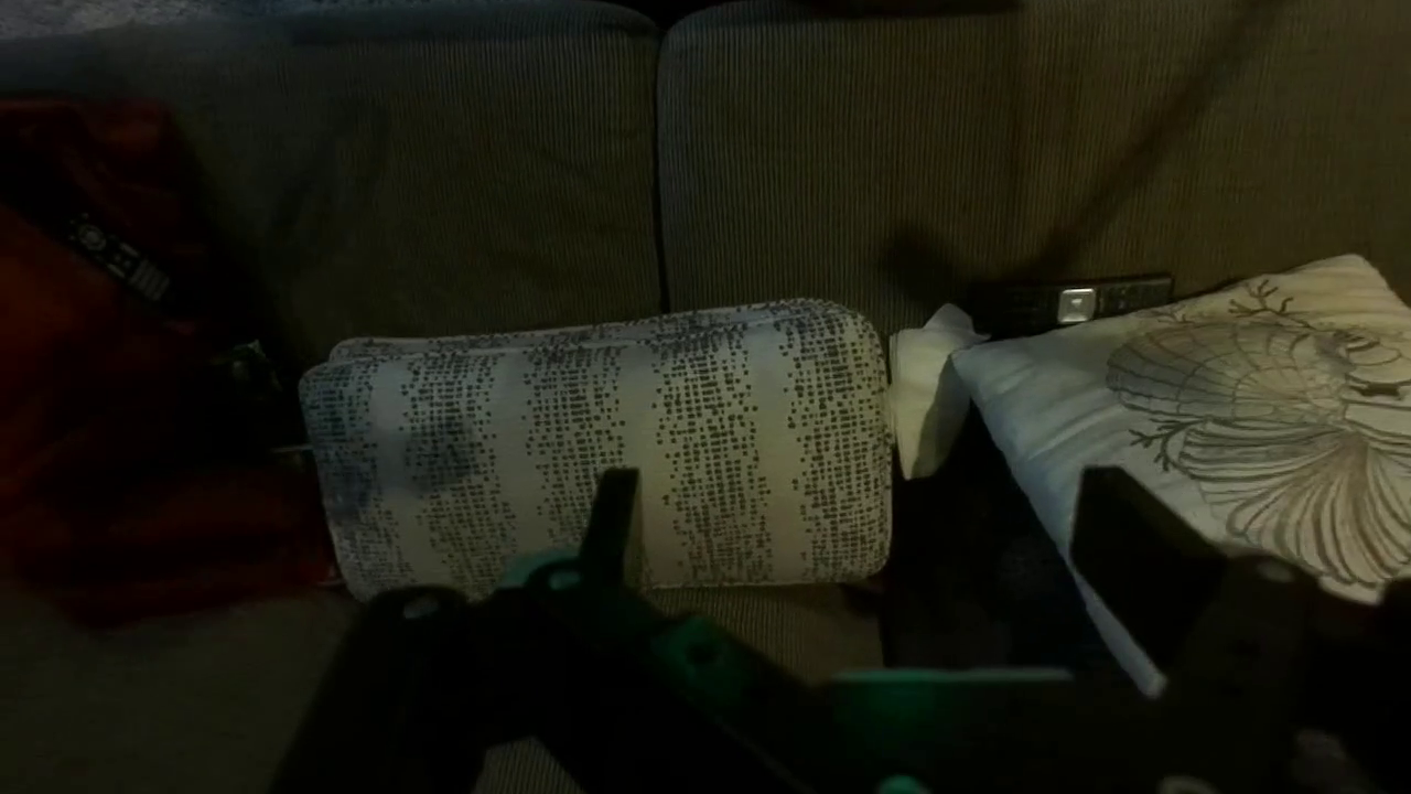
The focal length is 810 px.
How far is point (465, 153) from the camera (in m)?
0.83
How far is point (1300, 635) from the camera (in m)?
0.10
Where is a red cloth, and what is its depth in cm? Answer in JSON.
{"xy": [143, 365], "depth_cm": 88.3}
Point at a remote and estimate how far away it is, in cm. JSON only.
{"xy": [1112, 299], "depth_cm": 81.9}
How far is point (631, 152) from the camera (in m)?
0.83
